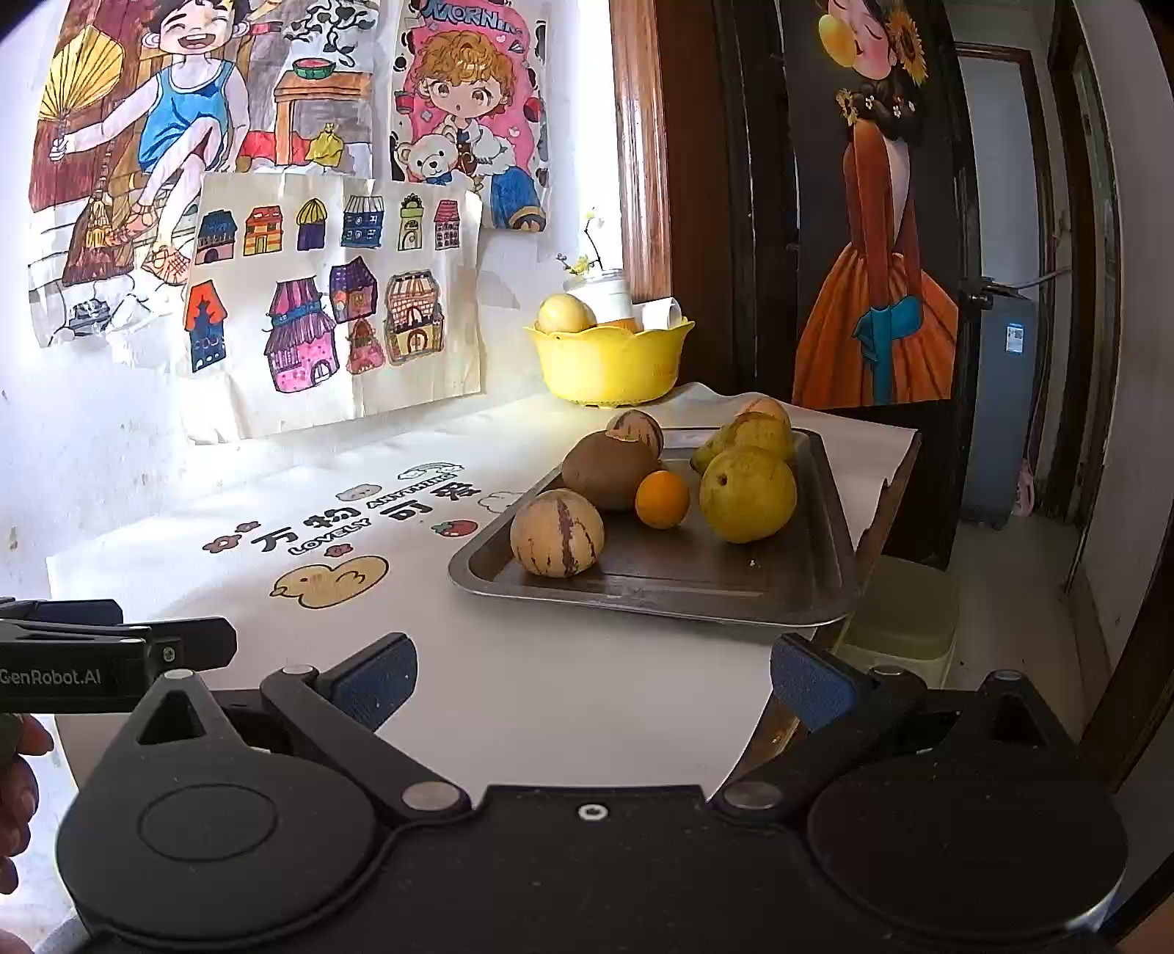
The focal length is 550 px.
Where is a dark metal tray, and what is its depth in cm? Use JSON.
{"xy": [797, 577], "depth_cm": 26.3}
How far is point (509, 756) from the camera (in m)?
0.17
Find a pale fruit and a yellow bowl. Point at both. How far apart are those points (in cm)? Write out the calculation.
Pale fruit: at (748, 485), depth ≈ 27.5 cm
Yellow bowl: at (605, 365), depth ≈ 60.4 cm
Offset across the image ≈ 16.1 cm
Depth offset = 60.4 - 27.5 = 32.9 cm
Distance = √(offset across the image² + depth offset²) = √(16.1² + 32.9²) = 36.6 cm
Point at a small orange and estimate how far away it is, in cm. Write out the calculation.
Pixel: (662, 498)
Edge pixels: (649, 526), (675, 474)
Size in pixels = √((675 - 649)² + (526 - 474)²) = 58 px
True size ≈ 3.5 cm
Distance from the camera = focal length · true size / size in pixels = 550 · 3.5 / 58 = 33.2 cm
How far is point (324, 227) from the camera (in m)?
0.45
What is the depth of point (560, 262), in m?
0.72
